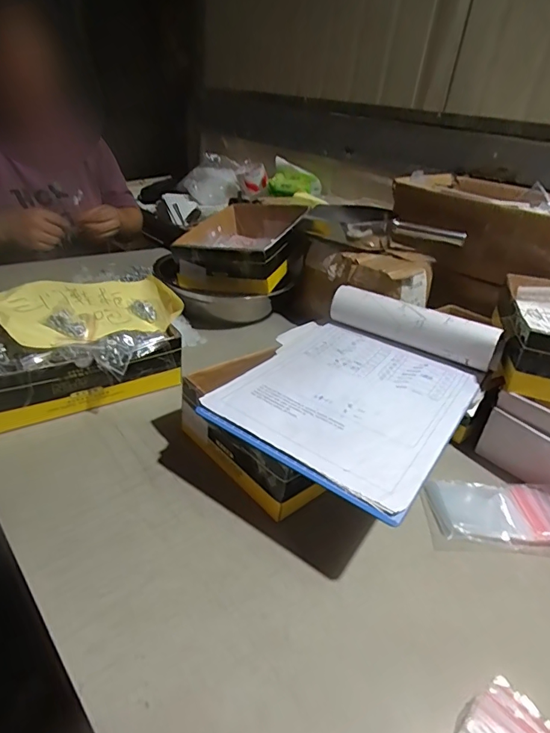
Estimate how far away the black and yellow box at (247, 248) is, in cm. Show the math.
Edges: (170, 248), (290, 248)
Real size ≈ 21.7 cm
Size in the image = 290 - 170 = 120 px
Focal length ≈ 450 px
Distance = focal length · real size / size in the image = 450 · 21.7 / 120 = 81.4 cm
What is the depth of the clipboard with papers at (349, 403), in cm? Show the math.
Edges: (203, 395), (408, 510)
Real size ≈ 25.2 cm
Size in the image = √((408 - 203)² + (510 - 395)²) = 235 px
Distance = focal length · real size / size in the image = 450 · 25.2 / 235 = 48.3 cm
